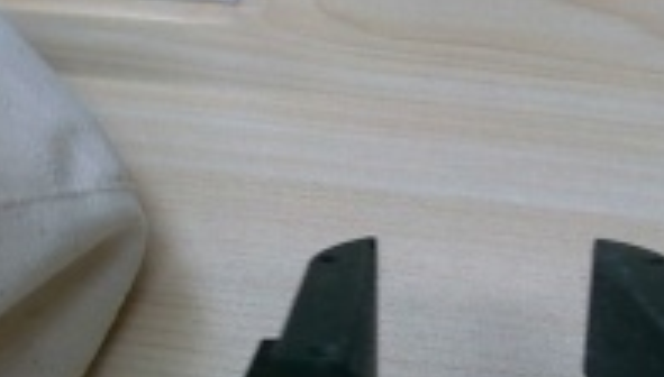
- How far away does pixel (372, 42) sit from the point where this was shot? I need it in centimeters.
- About 19.1 cm.
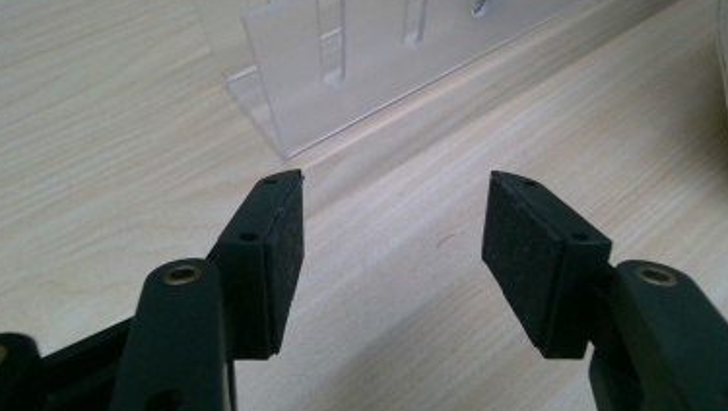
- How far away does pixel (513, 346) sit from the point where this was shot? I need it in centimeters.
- About 13.4 cm.
